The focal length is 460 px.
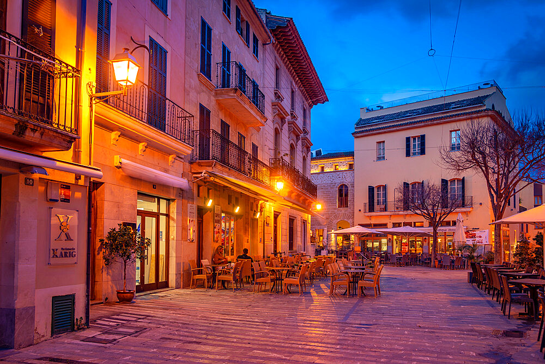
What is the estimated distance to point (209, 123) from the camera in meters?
15.7

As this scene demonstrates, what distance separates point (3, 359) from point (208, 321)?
3497 mm

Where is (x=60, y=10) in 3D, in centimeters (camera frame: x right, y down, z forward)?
(-330, -267, 715)

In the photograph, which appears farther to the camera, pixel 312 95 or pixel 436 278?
pixel 312 95

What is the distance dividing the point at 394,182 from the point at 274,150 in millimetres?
17842

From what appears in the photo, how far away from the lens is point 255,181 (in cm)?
1839

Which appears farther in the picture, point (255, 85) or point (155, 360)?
point (255, 85)

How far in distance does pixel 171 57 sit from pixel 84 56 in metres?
5.87

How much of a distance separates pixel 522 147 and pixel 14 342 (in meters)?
17.5

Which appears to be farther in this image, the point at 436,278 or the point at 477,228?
the point at 477,228

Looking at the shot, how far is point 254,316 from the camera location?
8914 millimetres

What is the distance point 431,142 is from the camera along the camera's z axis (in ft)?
121

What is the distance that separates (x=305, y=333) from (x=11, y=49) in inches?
242

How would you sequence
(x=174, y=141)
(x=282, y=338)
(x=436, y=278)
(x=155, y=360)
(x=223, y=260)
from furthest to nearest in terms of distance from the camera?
1. (x=436, y=278)
2. (x=223, y=260)
3. (x=174, y=141)
4. (x=282, y=338)
5. (x=155, y=360)

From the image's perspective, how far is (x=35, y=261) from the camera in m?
6.46

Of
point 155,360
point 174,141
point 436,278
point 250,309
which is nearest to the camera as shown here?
point 155,360

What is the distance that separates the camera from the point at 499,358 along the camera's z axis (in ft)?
19.6

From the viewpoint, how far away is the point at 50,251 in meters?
6.65

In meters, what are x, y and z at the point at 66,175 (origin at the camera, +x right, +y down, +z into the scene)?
(-3.11, -0.09, 6.94)

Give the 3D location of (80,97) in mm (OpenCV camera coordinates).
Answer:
(-3051, -1333, 7309)

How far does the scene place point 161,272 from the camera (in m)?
12.7

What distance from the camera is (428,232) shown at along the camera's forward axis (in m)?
28.5

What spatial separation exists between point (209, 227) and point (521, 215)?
9.40 metres
